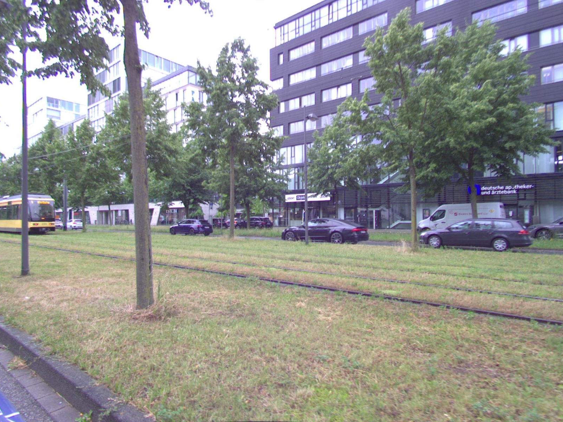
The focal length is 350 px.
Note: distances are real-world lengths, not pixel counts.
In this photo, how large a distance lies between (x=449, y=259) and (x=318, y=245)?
627 centimetres

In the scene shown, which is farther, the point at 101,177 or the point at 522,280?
the point at 101,177

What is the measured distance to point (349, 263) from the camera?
10284 millimetres

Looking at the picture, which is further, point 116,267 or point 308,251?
point 308,251

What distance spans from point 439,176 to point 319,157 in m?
8.86

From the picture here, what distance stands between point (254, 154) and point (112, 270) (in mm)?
14668

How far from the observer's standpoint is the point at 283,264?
10.0m

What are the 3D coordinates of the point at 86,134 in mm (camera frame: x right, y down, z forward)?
(-18863, -7221, 32966)

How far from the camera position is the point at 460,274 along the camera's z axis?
27.3 ft

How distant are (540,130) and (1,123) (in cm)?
2450

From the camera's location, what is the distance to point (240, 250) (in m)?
14.4

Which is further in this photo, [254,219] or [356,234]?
[254,219]

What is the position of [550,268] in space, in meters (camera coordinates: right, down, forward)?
(7.08, 1.46, 9.67)

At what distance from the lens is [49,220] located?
2908 centimetres

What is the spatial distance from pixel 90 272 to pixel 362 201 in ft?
118

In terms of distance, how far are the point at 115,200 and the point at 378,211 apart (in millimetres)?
39116

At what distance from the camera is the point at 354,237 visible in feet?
56.8

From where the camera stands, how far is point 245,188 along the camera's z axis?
31.2m

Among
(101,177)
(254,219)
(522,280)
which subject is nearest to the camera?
(522,280)

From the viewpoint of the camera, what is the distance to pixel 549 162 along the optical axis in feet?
103

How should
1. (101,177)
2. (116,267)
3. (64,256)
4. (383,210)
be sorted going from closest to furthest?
1. (116,267)
2. (64,256)
3. (101,177)
4. (383,210)

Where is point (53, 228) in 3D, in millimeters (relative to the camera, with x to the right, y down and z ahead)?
(-18118, 1314, 26911)

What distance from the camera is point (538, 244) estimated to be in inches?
606
